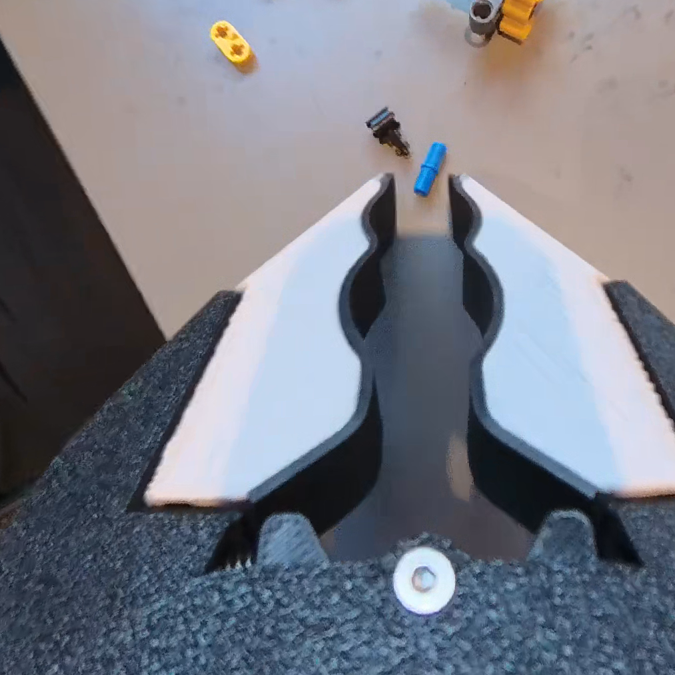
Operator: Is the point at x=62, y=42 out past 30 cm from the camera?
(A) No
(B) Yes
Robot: (A) No
